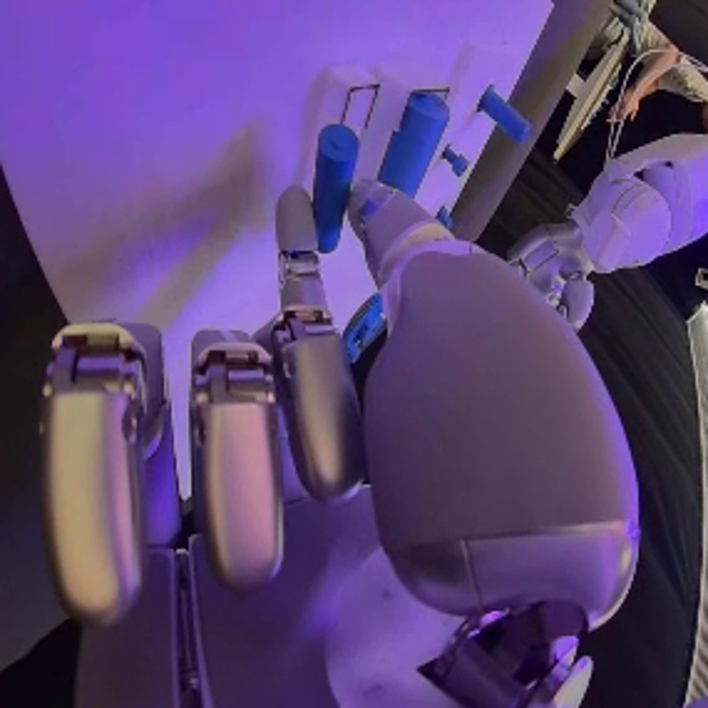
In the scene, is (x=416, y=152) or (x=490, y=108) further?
(x=490, y=108)

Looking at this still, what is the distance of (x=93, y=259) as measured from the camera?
8.8 cm

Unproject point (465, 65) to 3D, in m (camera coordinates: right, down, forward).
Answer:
(0.072, -0.145, 0.174)

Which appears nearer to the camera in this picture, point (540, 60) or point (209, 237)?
point (209, 237)

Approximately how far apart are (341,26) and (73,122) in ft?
0.309

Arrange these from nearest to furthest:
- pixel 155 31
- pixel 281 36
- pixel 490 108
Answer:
pixel 155 31 → pixel 281 36 → pixel 490 108

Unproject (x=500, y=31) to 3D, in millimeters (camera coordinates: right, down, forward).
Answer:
(105, -179, 177)

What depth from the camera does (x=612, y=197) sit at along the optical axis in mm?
311

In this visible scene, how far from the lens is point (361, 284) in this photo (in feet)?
1.003

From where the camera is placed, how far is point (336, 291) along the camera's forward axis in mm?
269

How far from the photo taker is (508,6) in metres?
0.161

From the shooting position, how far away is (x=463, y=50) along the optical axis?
0.535ft

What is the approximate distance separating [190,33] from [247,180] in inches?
2.18

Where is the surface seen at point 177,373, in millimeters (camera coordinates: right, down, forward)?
(-95, 11, 167)

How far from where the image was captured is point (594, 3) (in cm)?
29.8

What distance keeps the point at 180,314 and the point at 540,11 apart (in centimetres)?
33.0

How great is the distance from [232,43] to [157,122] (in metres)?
0.029

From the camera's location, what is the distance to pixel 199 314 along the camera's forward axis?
151mm

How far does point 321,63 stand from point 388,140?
0.162ft

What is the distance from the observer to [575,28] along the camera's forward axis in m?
0.304

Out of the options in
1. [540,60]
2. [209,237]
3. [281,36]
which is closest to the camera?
[281,36]

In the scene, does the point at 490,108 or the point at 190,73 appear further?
the point at 490,108

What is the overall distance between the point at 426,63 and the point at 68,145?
16.5 cm
